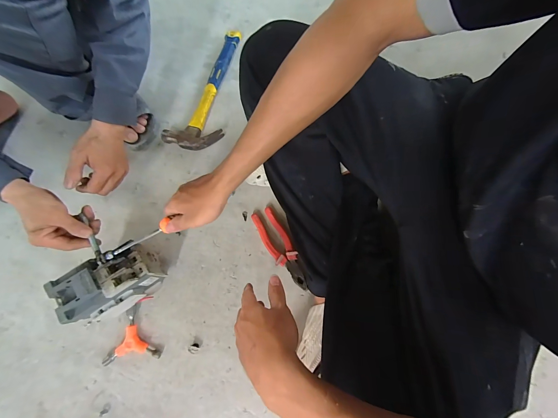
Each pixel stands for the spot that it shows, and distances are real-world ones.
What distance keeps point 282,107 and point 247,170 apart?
0.095 metres

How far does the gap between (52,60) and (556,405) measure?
0.975 m

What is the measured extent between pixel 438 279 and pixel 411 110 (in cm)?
23.4

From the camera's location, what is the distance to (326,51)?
0.837ft

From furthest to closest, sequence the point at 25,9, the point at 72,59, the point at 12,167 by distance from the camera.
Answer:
the point at 12,167
the point at 72,59
the point at 25,9

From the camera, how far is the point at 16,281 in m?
0.532

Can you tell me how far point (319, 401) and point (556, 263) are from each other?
0.230m

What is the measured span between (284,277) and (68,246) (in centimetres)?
37.9

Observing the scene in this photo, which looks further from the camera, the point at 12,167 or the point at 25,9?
the point at 12,167

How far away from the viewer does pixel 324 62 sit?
0.259 m

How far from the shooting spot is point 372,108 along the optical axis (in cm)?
35.3

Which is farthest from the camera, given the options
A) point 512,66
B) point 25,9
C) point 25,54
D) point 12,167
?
point 12,167

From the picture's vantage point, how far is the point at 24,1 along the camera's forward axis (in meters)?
0.268

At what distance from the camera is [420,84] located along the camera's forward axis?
39.7 cm

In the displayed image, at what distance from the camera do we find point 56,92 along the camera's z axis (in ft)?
1.337

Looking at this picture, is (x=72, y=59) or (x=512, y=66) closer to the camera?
(x=512, y=66)

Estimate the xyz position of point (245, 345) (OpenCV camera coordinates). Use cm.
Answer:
(-3.8, 15.4, 28.6)

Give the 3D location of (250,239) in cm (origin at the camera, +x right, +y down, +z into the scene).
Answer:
(-6.1, 6.5, 53.4)

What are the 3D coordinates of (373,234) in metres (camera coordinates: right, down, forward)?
(0.158, 0.044, 0.426)

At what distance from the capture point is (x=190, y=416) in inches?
18.02

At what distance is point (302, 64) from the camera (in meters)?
0.266

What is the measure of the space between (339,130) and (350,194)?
13.4 cm

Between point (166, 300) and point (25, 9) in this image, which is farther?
point (166, 300)
